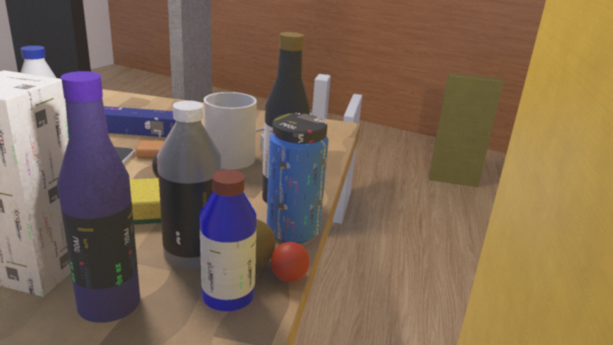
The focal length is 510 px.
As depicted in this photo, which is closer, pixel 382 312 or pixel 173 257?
pixel 173 257

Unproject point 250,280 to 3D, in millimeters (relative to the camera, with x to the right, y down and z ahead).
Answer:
(-56, 109, 514)

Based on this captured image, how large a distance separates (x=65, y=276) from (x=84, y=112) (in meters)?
0.217

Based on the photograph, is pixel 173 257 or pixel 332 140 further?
pixel 332 140

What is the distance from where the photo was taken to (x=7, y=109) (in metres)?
0.428

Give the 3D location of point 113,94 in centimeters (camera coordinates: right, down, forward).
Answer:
(-41.6, -16.8, 110.3)

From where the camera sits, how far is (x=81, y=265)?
45.9 centimetres

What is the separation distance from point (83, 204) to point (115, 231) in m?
0.039

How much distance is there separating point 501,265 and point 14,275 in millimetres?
773

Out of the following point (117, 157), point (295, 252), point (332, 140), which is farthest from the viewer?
point (332, 140)

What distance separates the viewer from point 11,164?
0.451 m

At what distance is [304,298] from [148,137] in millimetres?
488

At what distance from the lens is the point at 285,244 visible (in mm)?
552

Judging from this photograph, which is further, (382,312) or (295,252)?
(382,312)

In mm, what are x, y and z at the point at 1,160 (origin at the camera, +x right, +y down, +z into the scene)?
(-271, -11, 453)

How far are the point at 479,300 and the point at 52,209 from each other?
2.836ft

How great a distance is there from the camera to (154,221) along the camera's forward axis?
2.128 ft

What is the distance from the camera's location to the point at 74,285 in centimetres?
48.0

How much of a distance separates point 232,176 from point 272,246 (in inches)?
4.69

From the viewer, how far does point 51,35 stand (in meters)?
2.457

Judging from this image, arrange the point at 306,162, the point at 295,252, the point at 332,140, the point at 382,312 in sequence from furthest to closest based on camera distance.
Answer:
the point at 382,312 > the point at 332,140 > the point at 306,162 > the point at 295,252

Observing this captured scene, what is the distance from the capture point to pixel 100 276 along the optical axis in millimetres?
464

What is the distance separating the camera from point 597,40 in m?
0.624
